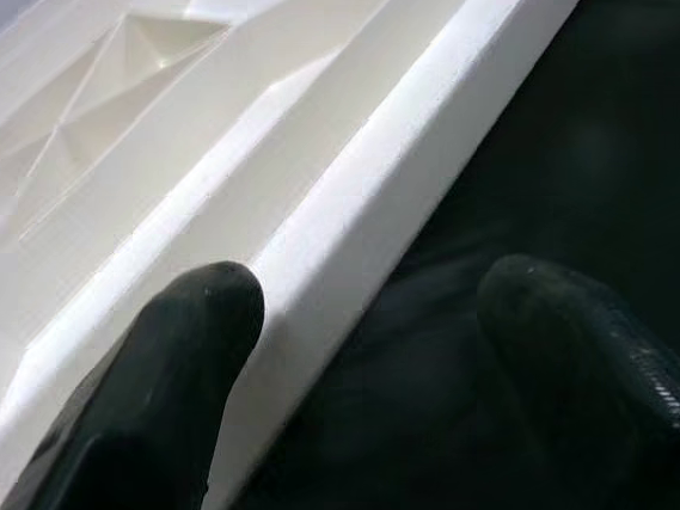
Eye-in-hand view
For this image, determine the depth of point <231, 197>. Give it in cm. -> 14.2 cm.
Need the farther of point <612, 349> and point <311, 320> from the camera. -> Point <311, 320>.
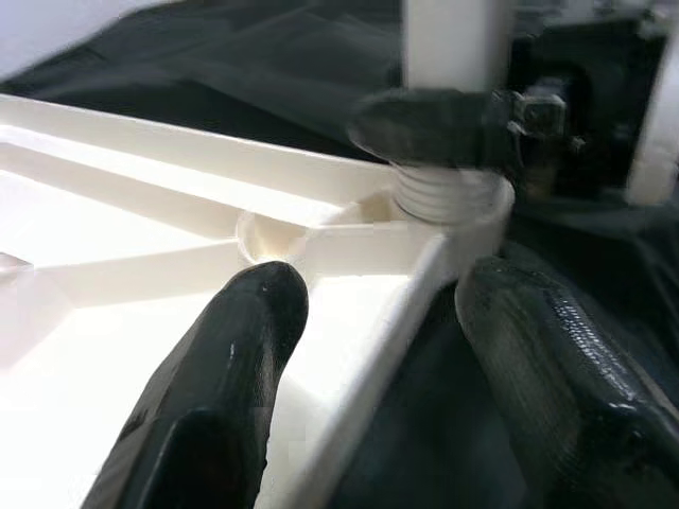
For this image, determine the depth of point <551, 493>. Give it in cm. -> 6.5 cm.
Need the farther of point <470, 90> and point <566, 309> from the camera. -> Point <470, 90>.
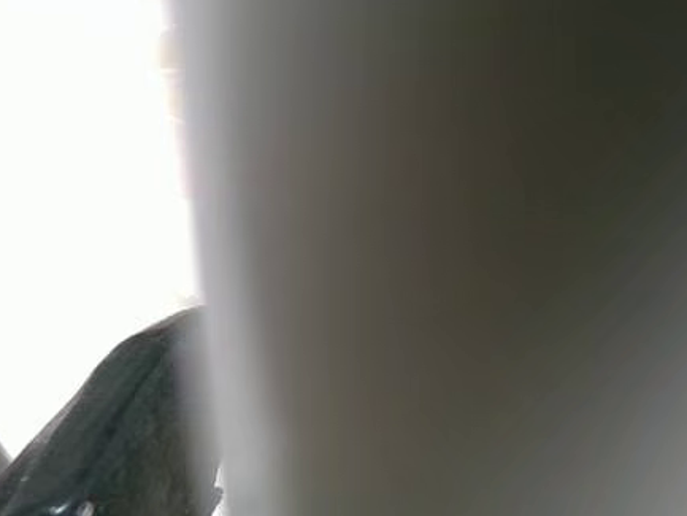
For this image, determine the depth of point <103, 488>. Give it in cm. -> 6.6 cm.
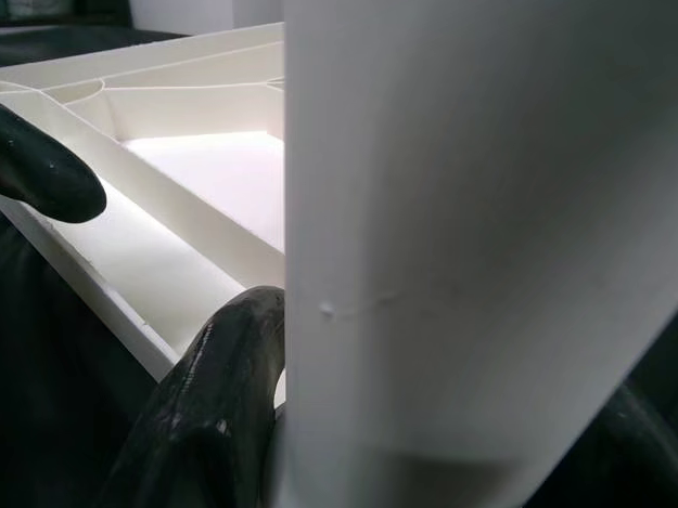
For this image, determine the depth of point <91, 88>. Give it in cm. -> 29.4 cm.
